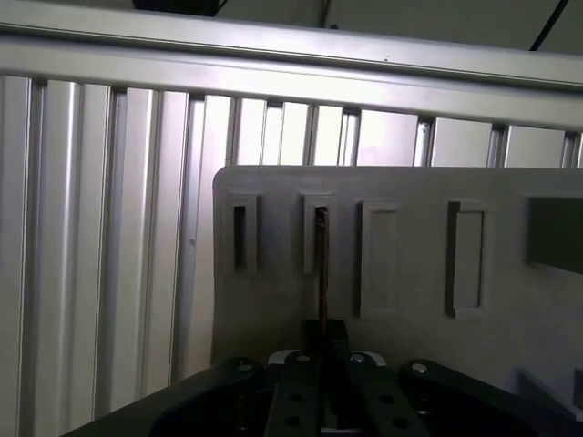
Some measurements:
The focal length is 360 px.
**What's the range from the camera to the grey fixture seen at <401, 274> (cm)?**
Approximately 18.2 cm.

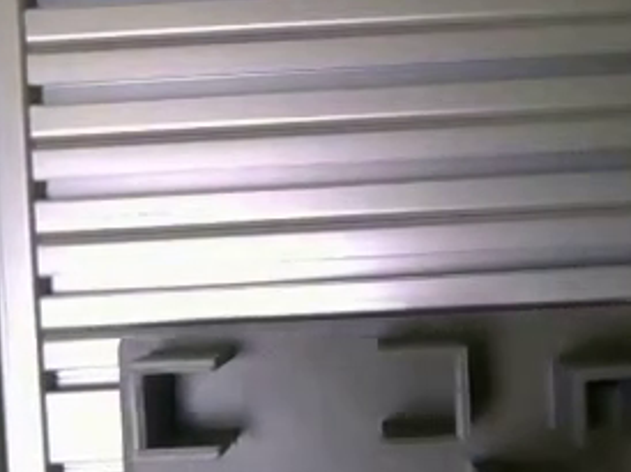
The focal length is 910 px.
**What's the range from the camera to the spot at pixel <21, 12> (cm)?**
Approximately 39.0 cm.

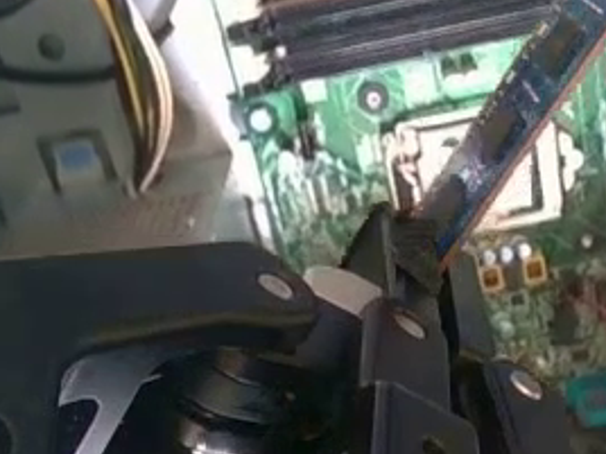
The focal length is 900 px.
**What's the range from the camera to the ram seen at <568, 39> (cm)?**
Approximately 14.9 cm.

